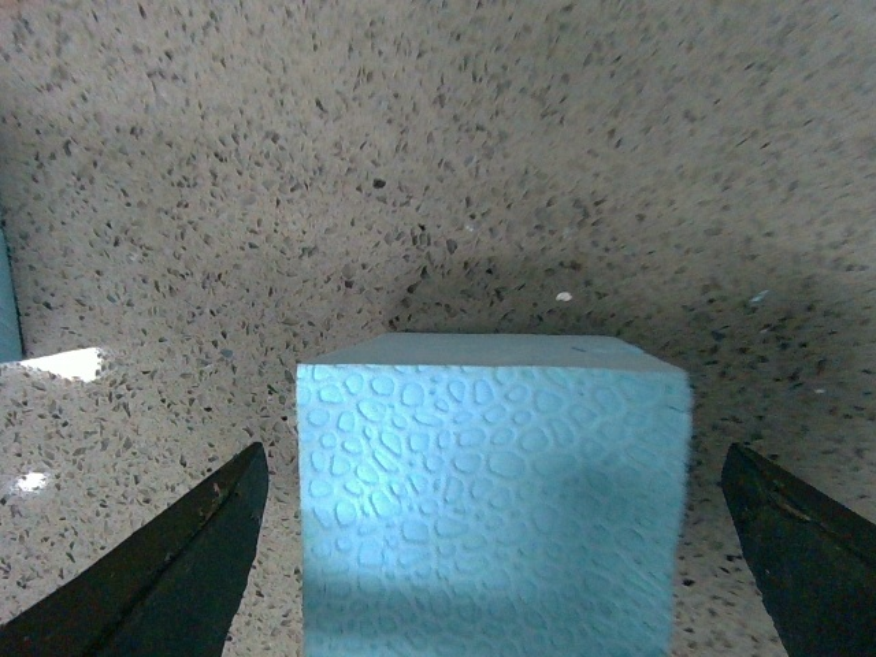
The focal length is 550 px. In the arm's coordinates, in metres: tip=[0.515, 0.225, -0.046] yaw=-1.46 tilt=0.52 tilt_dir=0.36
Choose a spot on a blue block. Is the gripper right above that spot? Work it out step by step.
Blue block: pixel (494, 478)
Spot straight below the gripper: (481, 457)
Gap right in the image ≈ 0.003 m
Gap up in the image ≈ 0.004 m
Image right, in the arm's axes = (cos(yaw), sin(yaw)) = (cos(-1.46), sin(-1.46)) = (0.111, -0.994)
Image up, in the arm's axes = (-sin(yaw), cos(yaw)) = (0.994, 0.111)
Move = gap right × image right + gap up × image up = 0.003 × (0.111, -0.994) + 0.004 × (0.994, 0.111) = (0.004, -0.003) m
New position = tip + move = (0.515, 0.225) + (0.004, -0.003) = (0.519, 0.222) m
Length of the move = √(0.004² + (-0.003)²) = 0.005 m
Lined up (within 0.02 m)? 0.005 < 0.02, so yes
